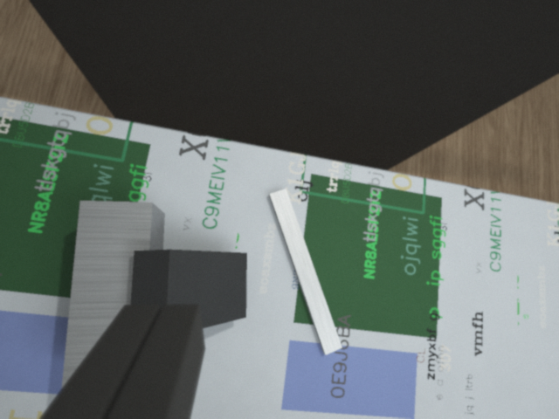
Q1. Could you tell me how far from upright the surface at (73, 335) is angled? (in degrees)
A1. 90°

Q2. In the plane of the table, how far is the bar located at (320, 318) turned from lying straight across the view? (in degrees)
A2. 71°

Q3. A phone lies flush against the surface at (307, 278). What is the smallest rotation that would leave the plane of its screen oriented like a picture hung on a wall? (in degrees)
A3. 90°

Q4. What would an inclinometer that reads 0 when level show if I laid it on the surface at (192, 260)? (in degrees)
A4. 50°

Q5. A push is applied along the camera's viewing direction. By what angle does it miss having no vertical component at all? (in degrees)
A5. 76°

